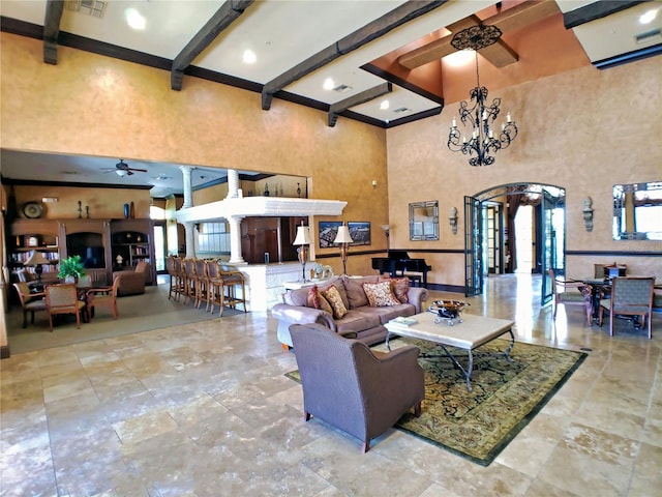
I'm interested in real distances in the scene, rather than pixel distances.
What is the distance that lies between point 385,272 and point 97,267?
8733 mm

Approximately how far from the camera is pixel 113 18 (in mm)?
4949

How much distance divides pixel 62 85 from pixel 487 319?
6591 mm

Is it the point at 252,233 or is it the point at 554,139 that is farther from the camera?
the point at 252,233

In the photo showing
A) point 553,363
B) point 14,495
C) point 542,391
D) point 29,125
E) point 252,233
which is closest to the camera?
point 14,495

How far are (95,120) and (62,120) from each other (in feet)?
1.38

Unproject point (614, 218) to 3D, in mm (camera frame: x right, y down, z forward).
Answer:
(5260, -546, 6797)

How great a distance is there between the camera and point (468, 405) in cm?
318

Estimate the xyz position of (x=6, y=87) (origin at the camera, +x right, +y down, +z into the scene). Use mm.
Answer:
(-4344, -2154, 4914)

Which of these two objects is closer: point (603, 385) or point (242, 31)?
point (603, 385)

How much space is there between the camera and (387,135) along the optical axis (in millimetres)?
10305

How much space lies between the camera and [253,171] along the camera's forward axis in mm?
7527

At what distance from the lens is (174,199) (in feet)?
50.0

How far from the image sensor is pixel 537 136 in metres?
7.73

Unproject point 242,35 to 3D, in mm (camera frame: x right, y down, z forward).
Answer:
(-1338, -3216, 5551)

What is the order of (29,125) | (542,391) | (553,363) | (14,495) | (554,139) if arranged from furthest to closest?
(554,139), (29,125), (553,363), (542,391), (14,495)

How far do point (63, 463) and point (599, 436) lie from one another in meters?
3.80

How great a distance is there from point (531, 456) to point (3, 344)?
615 cm

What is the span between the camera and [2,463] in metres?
2.58

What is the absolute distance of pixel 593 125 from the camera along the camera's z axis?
700 centimetres

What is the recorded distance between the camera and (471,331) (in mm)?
3738

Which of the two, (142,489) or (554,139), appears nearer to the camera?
(142,489)

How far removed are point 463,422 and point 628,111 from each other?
686 centimetres
